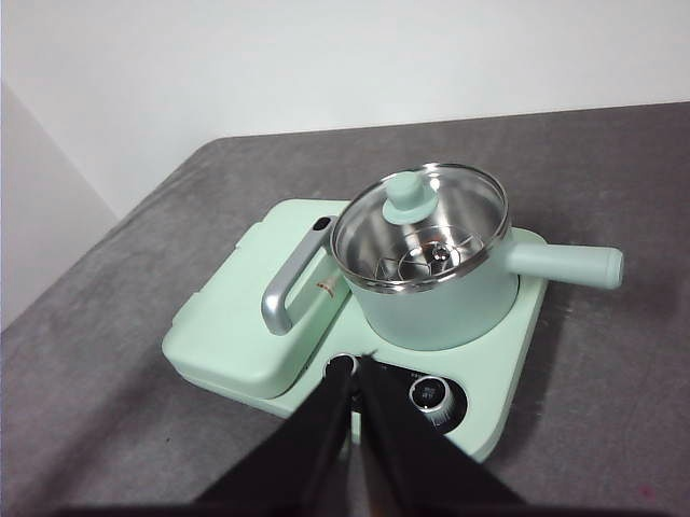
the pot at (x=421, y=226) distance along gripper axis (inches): 11.6
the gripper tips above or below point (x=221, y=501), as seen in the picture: above
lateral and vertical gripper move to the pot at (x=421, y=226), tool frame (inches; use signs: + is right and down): (2.3, 2.2)
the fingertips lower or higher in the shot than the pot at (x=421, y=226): lower
